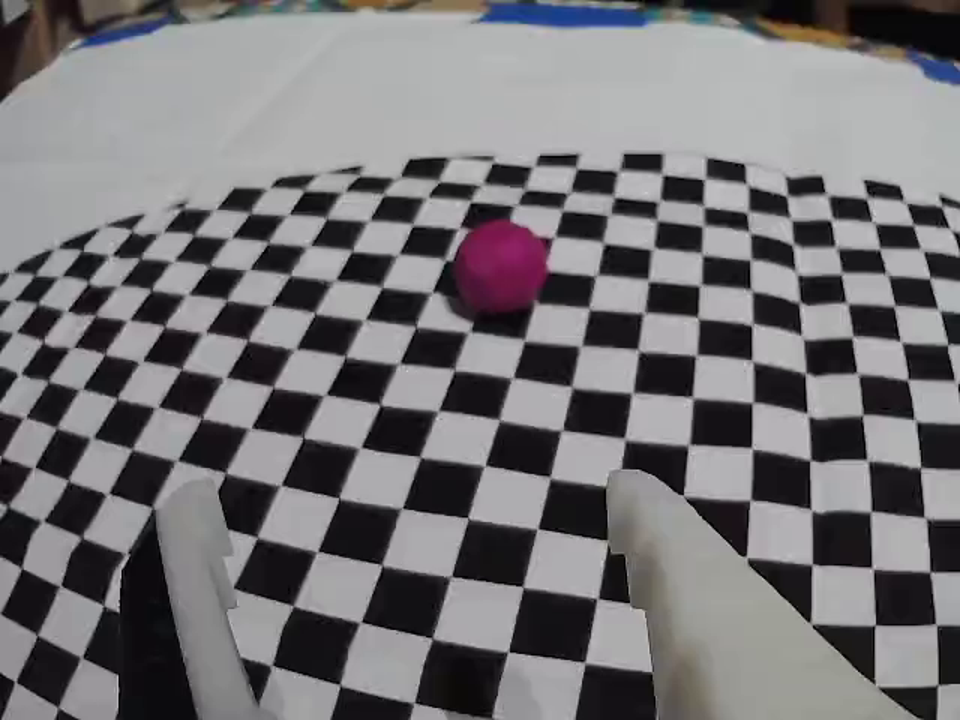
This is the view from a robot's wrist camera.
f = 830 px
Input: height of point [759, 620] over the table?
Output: 0.118 m
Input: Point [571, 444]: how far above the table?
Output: 0.000 m
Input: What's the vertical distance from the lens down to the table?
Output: 0.194 m
